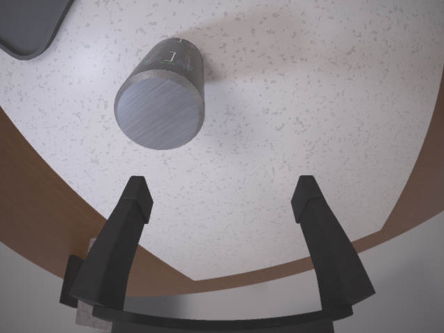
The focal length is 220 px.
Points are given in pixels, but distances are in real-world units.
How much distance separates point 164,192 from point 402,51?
0.467m

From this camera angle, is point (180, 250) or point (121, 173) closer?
point (121, 173)

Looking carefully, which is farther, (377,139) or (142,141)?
(377,139)

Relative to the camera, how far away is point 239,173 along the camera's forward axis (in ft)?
1.200

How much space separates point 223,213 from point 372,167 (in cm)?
34.0

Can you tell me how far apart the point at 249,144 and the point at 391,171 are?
1.217 feet

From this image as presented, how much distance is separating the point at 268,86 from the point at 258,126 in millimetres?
63

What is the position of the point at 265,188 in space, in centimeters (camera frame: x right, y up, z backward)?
(8.0, -4.0, -39.9)

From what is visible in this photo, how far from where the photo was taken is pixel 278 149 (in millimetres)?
336

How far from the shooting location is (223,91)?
0.261 meters

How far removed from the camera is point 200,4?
0.184 meters

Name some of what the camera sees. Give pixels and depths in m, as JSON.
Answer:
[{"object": "can", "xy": [163, 97], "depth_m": 0.133}]

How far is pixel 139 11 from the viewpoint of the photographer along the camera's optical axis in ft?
0.593

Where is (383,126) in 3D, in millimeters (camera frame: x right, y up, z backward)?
(292, 72, -315)

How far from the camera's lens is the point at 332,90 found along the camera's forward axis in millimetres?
266

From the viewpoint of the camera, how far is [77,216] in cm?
181.5

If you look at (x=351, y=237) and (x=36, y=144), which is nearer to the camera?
(x=36, y=144)

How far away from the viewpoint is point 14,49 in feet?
0.539
